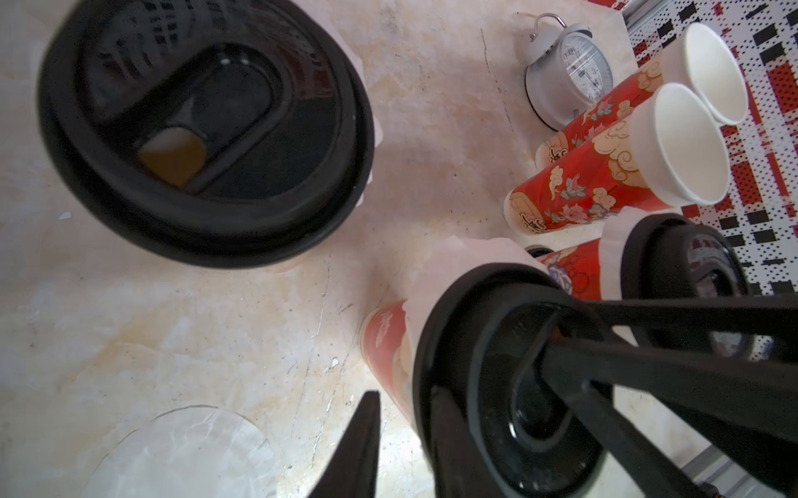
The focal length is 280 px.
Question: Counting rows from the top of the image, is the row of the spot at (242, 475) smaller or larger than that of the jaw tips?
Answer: larger

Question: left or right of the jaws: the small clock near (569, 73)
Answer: right

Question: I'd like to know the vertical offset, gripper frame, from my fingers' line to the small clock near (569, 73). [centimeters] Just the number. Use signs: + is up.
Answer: 11.1

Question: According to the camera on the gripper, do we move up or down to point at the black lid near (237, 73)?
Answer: up

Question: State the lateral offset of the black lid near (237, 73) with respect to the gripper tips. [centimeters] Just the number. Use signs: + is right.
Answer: -4.7

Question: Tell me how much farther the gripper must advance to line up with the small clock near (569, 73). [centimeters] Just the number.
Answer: 36.4

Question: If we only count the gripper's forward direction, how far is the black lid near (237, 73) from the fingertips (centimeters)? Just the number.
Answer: 2.9

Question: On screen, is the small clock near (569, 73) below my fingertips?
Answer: no

